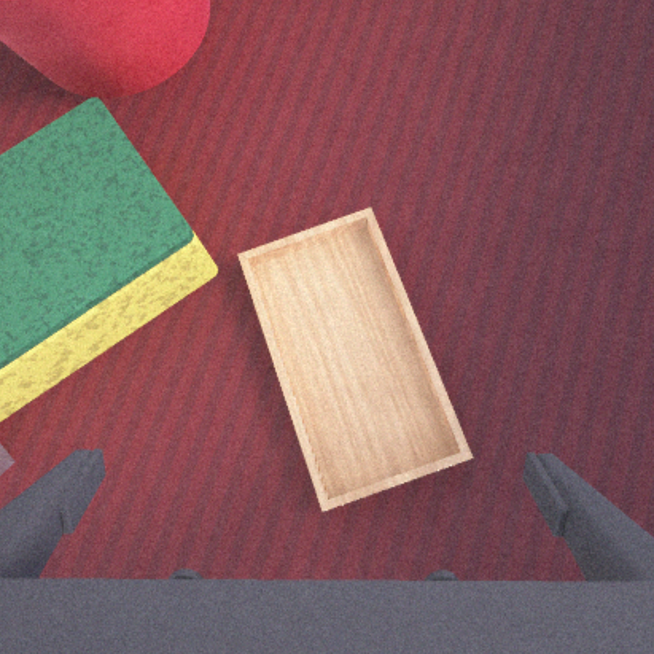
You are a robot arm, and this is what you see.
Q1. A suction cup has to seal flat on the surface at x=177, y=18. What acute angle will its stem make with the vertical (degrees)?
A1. 78°

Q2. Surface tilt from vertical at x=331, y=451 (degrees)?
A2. 90°

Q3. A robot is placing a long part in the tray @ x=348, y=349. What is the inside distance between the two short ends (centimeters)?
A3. 9.0 cm

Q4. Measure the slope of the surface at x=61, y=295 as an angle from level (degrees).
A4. 0°

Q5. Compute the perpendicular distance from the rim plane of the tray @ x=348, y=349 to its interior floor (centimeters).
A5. 0.8 cm

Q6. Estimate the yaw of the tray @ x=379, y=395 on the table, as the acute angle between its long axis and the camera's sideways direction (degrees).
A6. 71°

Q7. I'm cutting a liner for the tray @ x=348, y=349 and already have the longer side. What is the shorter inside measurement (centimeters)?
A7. 4.6 cm

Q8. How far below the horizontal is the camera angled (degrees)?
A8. 73°

